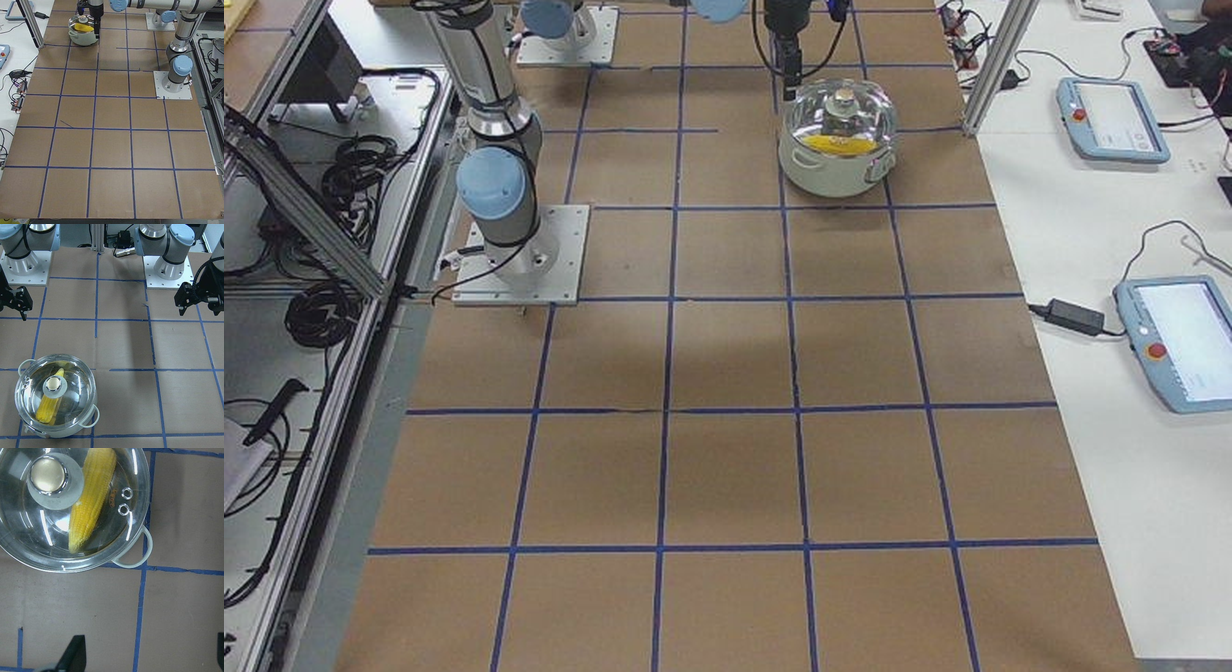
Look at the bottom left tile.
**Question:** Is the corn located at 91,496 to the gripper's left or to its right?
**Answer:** left

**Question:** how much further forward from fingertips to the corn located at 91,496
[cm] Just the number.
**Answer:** 19.5

